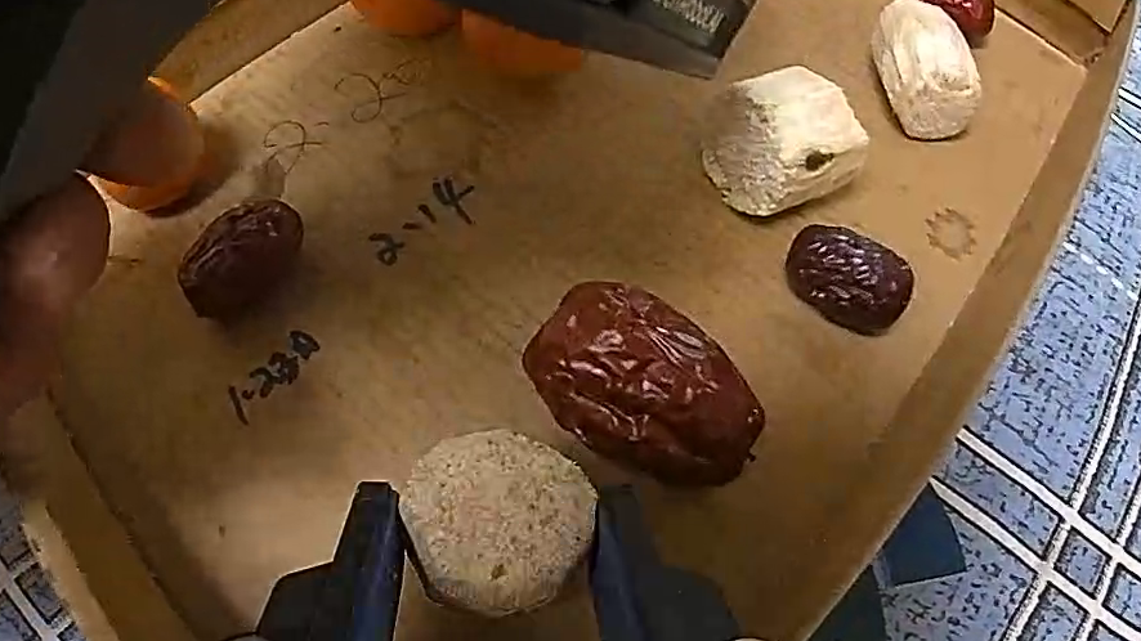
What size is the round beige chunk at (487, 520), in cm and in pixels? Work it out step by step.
Physical size ≈ 2.7 cm
Opposite edges: (408, 481), (575, 564)
Apparent size = sqrt((575 - 408)^2 + (564 - 481)^2) = 186 px
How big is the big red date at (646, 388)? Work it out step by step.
Physical size ≈ 4.2 cm
Opposite edges: (551, 315), (745, 464)
Apparent size = sqrt((745 - 551)^2 + (464 - 315)^2) = 245 px
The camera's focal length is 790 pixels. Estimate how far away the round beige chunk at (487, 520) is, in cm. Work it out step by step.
Depth = focal length * physical size / apparent size = 790 * 2.7 / 186 = 11.5 cm
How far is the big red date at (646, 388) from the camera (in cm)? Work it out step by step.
Depth = focal length * physical size / apparent size = 790 * 4.2 / 245 = 13.5 cm
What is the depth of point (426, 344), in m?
0.160
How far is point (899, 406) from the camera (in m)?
0.144
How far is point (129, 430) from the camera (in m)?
0.155
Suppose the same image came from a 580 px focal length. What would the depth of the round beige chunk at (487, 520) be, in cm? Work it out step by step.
Depth = focal length * physical size / apparent size = 580 * 2.7 / 186 = 8.4 cm
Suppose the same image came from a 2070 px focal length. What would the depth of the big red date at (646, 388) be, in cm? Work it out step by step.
Depth = focal length * physical size / apparent size = 2070 * 4.2 / 245 = 35.5 cm
